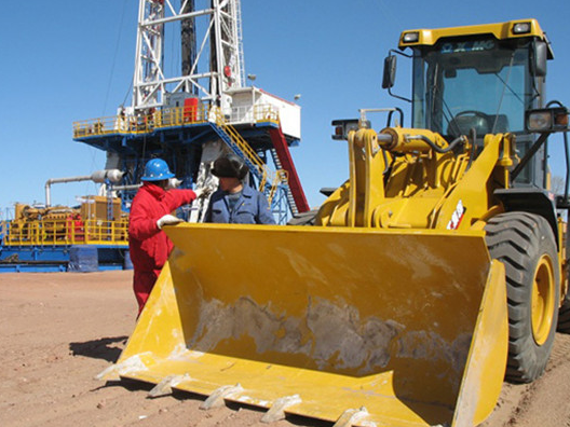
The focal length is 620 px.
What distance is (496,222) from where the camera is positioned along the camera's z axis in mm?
4766

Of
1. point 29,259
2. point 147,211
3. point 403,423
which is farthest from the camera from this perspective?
point 29,259

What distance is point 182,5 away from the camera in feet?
109

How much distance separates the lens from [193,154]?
32.2 meters

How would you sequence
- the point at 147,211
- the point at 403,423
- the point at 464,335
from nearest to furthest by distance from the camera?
the point at 403,423 < the point at 464,335 < the point at 147,211

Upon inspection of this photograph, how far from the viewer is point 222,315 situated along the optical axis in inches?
203

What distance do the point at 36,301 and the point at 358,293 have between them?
8582mm

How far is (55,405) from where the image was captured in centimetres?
406

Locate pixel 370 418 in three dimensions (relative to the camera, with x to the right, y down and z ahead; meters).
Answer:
(0.48, 1.16, 3.56)

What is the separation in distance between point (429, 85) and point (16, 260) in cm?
1776

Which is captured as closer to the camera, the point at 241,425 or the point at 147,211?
the point at 241,425

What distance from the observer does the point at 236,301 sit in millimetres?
5166

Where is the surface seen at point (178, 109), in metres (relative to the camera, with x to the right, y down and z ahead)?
(-5.24, -5.13, 30.56)

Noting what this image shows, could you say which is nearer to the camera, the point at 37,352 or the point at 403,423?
the point at 403,423

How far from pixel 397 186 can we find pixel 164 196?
2160 mm

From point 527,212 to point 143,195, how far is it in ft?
11.0

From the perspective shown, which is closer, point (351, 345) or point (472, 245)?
point (472, 245)

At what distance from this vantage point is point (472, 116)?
6185 millimetres

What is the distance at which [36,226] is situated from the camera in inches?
838

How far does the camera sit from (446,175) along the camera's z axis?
17.7ft

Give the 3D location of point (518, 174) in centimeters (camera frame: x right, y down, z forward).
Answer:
(220, -37, 593)

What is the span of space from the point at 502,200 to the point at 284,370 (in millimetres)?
2553

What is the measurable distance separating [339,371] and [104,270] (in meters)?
18.3
